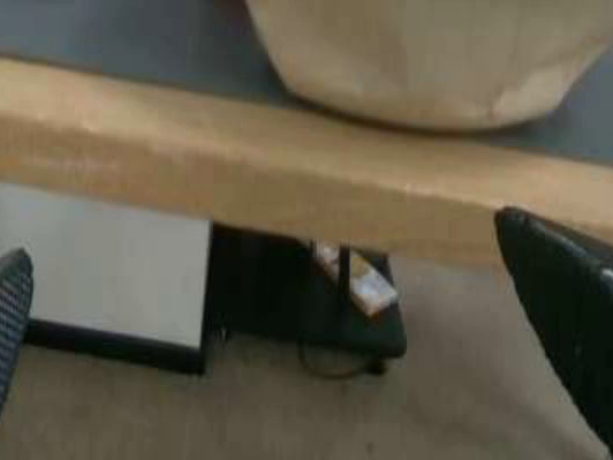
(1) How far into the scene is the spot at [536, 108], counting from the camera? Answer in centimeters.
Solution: 21.4 centimeters
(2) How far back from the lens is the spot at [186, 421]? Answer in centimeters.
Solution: 99.7 centimeters
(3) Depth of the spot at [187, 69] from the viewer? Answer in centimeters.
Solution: 20.7 centimeters
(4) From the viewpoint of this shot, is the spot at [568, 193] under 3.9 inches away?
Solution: No
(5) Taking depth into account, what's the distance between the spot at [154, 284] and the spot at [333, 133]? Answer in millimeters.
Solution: 844 millimeters
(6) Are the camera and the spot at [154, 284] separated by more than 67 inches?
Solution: No
